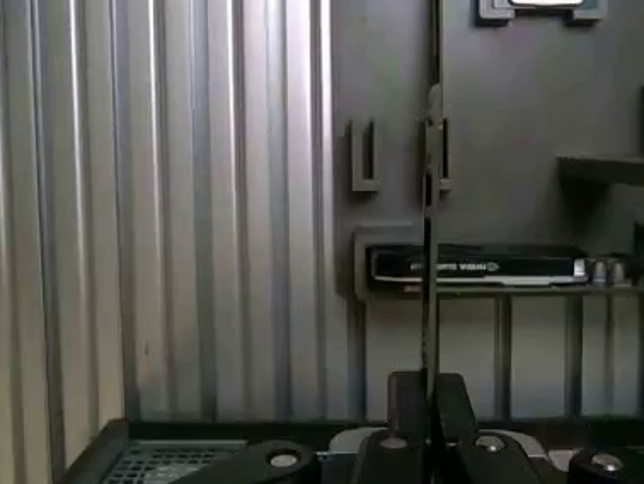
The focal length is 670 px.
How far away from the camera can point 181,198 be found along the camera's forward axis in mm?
352

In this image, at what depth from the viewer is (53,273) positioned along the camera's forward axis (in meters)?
0.36

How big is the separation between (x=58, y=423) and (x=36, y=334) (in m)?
0.05

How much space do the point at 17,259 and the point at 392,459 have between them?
0.994 ft

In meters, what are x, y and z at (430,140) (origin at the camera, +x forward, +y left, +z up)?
(0.324, -0.053, 0.050)

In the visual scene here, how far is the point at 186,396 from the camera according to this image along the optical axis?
36.5 centimetres

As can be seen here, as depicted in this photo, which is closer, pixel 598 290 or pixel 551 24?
pixel 598 290

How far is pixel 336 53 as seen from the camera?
13.23 inches

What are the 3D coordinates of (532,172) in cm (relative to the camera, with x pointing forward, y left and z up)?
(33.9, -10.9, 3.6)

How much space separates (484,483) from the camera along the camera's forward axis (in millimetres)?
96

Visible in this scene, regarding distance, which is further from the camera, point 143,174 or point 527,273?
point 143,174

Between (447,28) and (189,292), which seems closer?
(447,28)

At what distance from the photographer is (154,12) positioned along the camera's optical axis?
0.34 m

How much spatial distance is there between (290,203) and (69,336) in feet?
0.44

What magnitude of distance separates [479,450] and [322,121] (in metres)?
0.26

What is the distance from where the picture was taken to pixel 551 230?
34.3 cm

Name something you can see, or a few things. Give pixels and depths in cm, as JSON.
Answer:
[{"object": "grey holder tray", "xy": [506, 123], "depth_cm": 33.6}, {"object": "ram", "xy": [431, 89], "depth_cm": 33.2}]

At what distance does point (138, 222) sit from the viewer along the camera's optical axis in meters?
0.35
